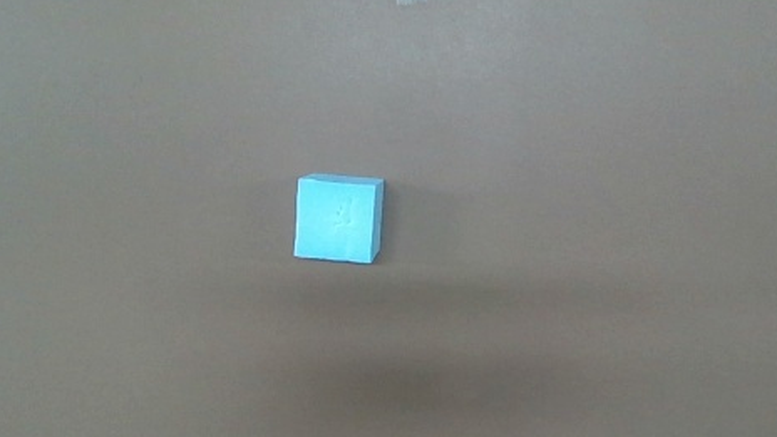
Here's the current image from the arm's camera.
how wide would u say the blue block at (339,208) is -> about 6.4 centimetres
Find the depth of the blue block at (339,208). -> about 49.4 centimetres
